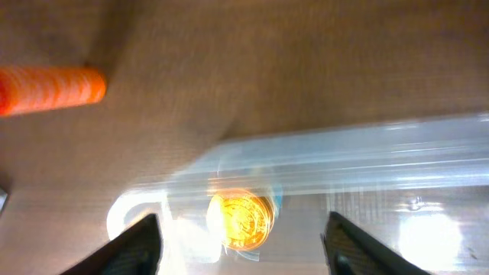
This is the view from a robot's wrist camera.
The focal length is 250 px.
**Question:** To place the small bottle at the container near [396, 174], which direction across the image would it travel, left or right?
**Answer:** right

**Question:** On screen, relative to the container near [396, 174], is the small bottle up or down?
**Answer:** up

